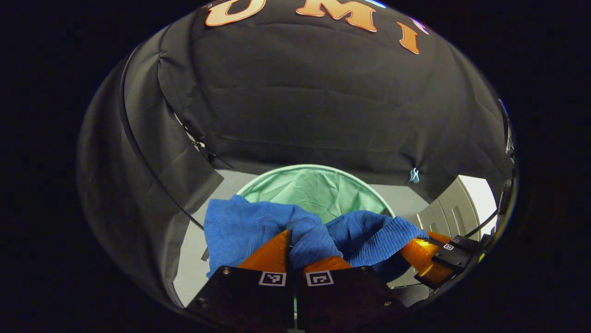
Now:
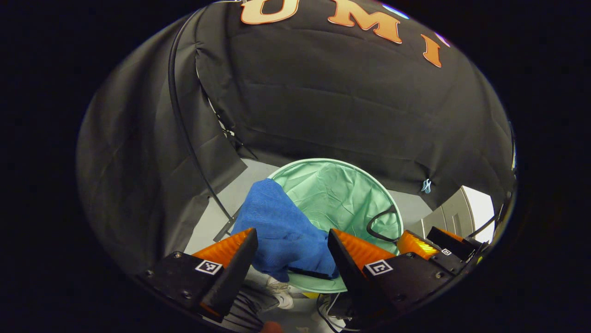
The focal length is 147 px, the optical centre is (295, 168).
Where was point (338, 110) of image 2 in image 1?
[311, 107]
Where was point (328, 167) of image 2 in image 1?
[306, 174]
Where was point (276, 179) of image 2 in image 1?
[246, 195]
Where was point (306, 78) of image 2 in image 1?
[273, 76]
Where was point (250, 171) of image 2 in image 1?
[227, 183]
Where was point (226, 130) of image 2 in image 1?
[196, 142]
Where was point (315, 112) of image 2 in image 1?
[286, 112]
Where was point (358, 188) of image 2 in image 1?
[344, 192]
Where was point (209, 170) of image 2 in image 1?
[184, 186]
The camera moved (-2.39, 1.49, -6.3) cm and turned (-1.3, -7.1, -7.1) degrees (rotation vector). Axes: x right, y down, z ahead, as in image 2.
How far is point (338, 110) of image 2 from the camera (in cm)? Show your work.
Same point in image 1: (311, 107)
Lens distortion: too large to triangulate
Depth by eye ~ 64.5 cm
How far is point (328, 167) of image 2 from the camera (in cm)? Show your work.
Same point in image 1: (306, 174)
Lens distortion: small
Without the rotation = (306, 174) rotated by (1.3, 7.1, 7.1) degrees = (324, 173)
Shift in y = 173 - 167 = 6 px, too small to triangulate
Depth by eye ~ 44.9 cm
